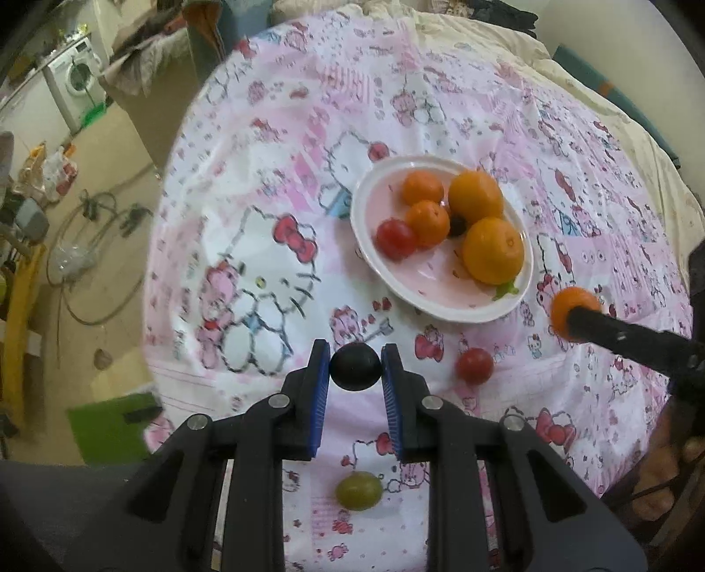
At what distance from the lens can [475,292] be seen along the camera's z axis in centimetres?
24.0

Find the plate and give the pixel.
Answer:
[440, 308]

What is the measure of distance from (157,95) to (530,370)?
34.69 inches

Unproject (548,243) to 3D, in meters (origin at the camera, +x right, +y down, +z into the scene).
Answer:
(0.230, -0.047, 0.259)

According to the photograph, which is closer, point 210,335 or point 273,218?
point 210,335

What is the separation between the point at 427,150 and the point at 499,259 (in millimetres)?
180

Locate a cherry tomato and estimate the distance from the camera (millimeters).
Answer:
(475, 365), 196 millimeters

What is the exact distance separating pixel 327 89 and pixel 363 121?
0.263ft

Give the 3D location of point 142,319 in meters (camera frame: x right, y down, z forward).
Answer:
(-0.231, 0.040, 0.229)

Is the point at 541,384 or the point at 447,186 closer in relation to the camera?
the point at 541,384

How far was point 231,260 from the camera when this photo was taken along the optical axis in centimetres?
20.3

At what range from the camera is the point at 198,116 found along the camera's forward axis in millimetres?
265

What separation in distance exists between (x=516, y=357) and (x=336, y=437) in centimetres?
17.8

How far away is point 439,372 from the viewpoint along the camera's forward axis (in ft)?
0.68

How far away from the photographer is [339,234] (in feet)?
0.79

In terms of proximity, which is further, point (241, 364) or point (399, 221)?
point (399, 221)

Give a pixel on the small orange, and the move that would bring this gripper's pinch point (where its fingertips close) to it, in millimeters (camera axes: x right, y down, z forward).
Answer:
[573, 303], offset (137, -22, -2)

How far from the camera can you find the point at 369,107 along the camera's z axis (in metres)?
0.33

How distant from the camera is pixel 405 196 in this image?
265 millimetres

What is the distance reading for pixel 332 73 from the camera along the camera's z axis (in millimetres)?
337
